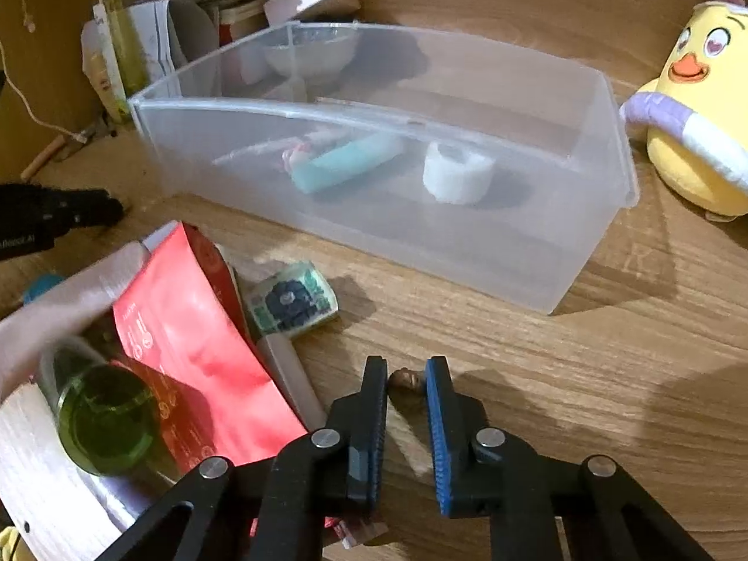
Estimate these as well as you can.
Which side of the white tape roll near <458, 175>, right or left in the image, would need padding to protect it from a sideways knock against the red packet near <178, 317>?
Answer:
left
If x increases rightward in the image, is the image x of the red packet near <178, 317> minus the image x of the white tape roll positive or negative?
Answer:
negative
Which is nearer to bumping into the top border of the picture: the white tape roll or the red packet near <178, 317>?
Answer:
the white tape roll
